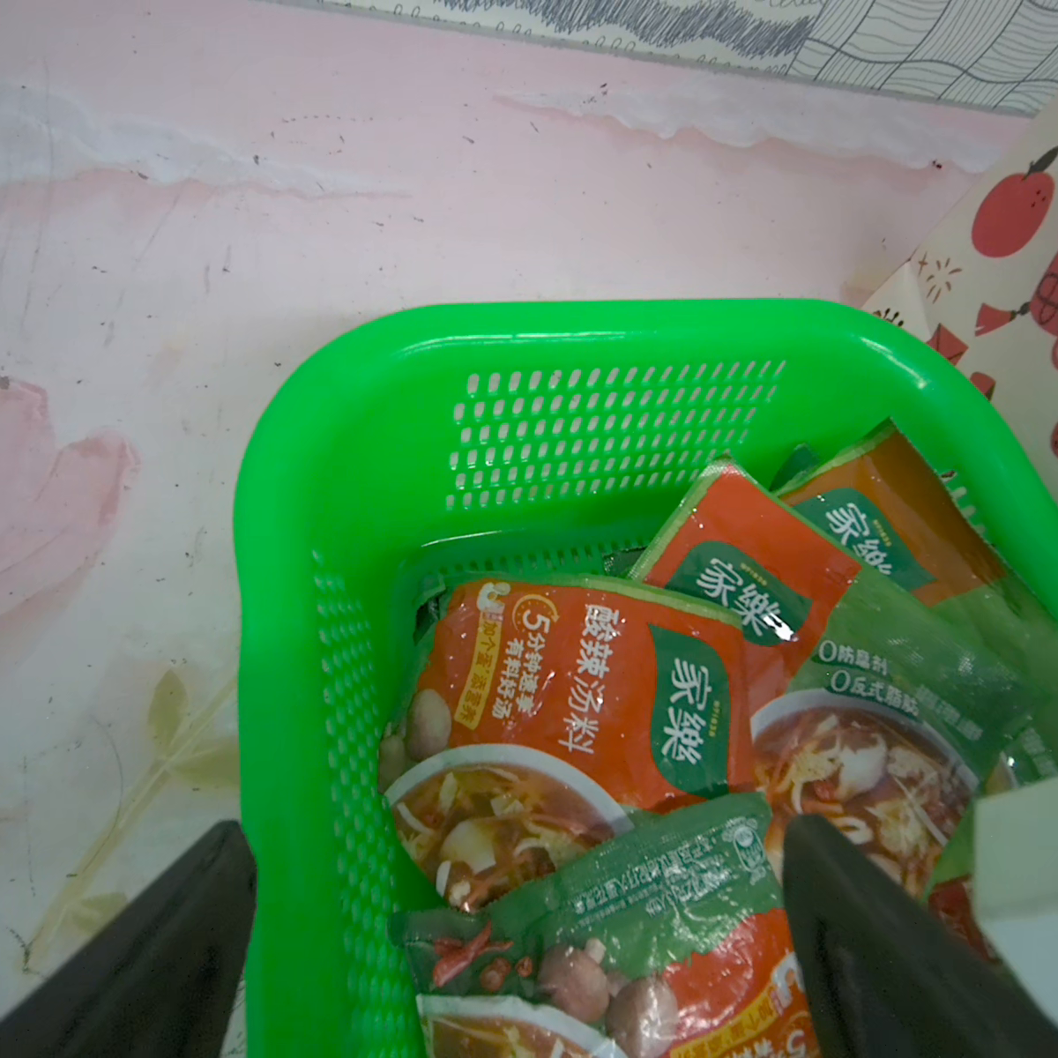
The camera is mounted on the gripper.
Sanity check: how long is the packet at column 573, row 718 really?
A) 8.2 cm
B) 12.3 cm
B
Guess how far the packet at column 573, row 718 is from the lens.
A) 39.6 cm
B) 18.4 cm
B
